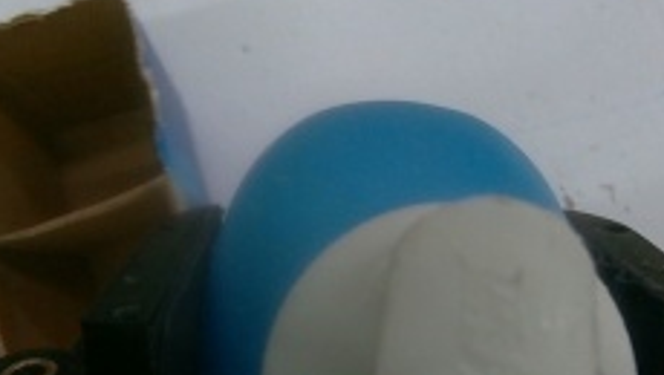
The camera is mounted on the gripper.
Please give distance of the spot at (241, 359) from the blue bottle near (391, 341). I get 2.9 centimetres.
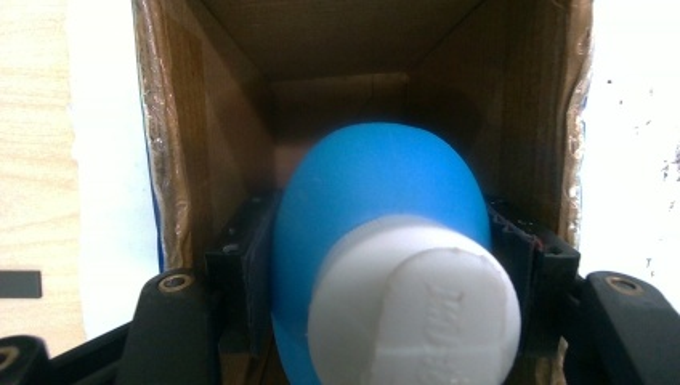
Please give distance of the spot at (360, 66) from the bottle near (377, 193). I get 15.0 centimetres.
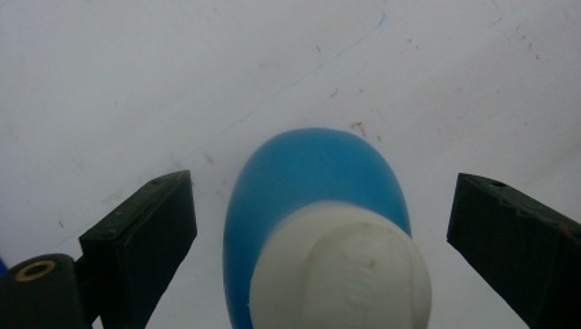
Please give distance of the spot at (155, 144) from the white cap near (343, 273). I get 22.6 centimetres.
